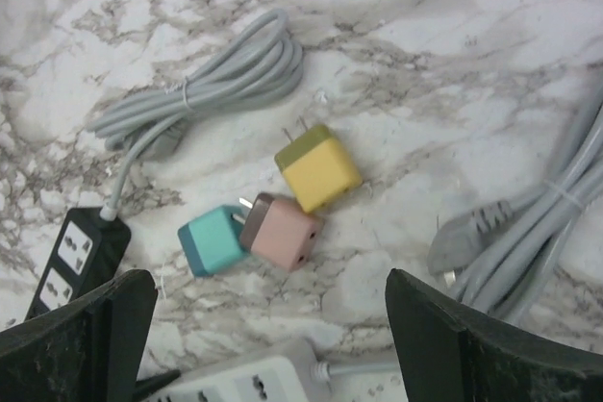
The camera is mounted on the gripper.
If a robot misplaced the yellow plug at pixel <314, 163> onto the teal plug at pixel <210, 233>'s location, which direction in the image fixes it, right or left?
Right

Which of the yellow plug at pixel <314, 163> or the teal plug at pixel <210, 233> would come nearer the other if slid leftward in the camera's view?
The yellow plug

